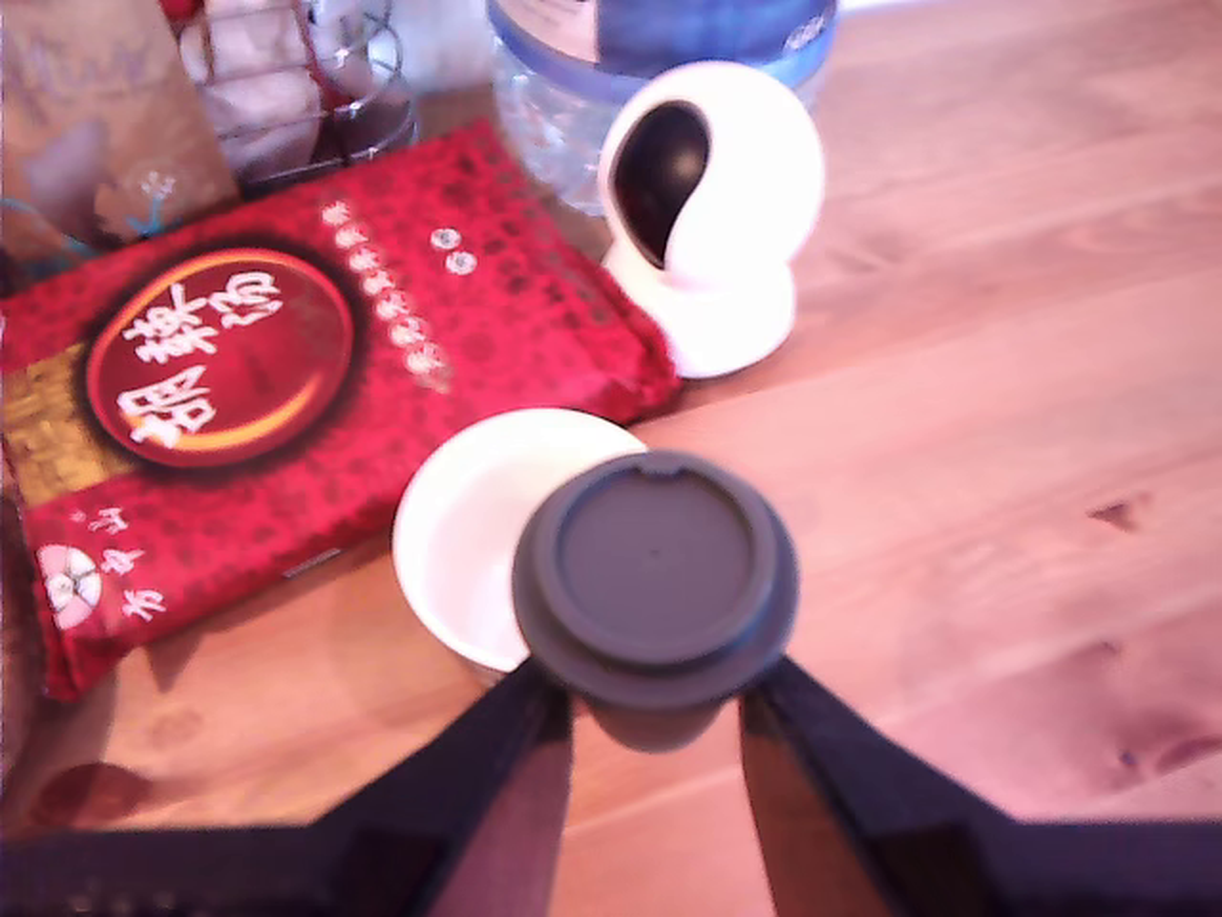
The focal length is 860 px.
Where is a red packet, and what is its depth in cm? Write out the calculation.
Location: (268, 383)
Opposite edges: (23, 507), (562, 240)
Size in the image = √((562 − 23)² + (507 − 240)²) = 602 px
True size ≈ 20.8 cm
Depth = focal length × true size / size in the image = 860 × 20.8 / 602 = 29.7 cm
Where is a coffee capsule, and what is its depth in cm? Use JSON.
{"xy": [653, 574], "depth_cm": 9.3}
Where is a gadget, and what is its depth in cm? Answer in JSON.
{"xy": [711, 211], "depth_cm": 28.7}
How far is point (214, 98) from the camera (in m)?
0.34
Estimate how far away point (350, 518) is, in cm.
28.8
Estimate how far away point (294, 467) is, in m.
0.29
